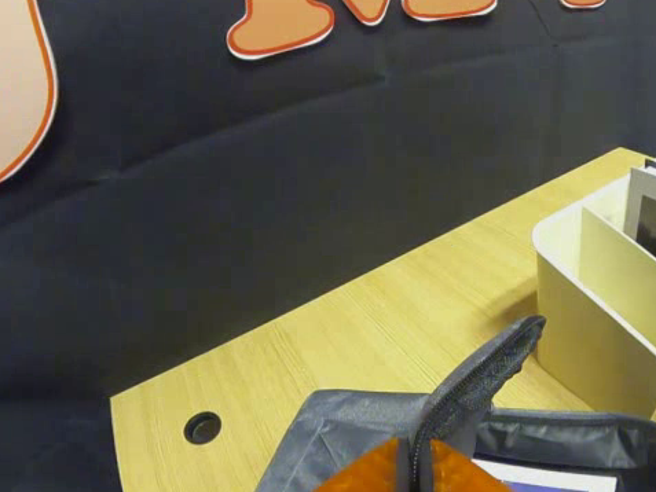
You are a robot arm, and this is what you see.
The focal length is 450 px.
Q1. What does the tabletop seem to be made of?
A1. Light wood or wood-effect board

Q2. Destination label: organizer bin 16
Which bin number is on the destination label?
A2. The destination label says bin 16.

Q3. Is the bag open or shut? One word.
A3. Open

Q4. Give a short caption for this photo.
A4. Grey bag and organizer on a table

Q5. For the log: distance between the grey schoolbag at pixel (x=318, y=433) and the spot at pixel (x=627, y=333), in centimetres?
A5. 34.1 centimetres

